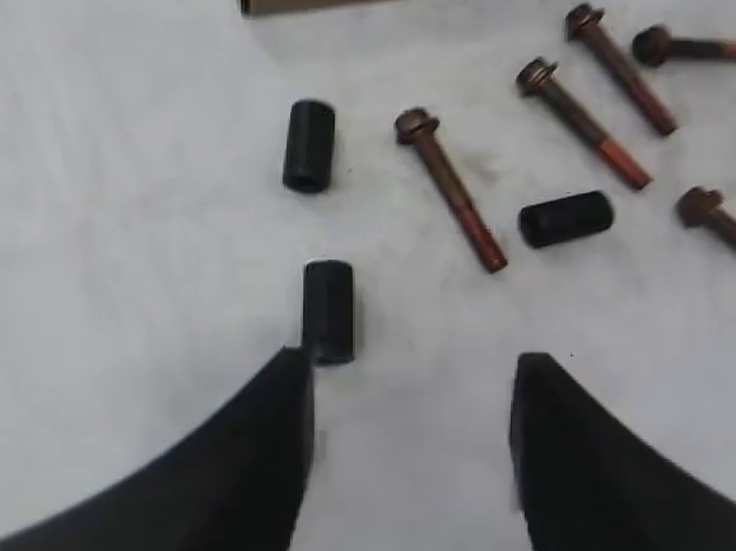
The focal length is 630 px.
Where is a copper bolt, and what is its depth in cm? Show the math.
Location: (536, 82)
Endpoints: (526, 66), (645, 185)
Size in the image = √((645 - 526)² + (185 - 66)²) = 168 px
Physical size ≈ 7.3 cm
Distance from the camera = focal length × physical size / size in the image = 630 × 7.3 / 168 = 27.4 cm
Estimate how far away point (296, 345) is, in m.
0.218
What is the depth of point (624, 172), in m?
0.272
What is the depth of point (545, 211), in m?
0.247
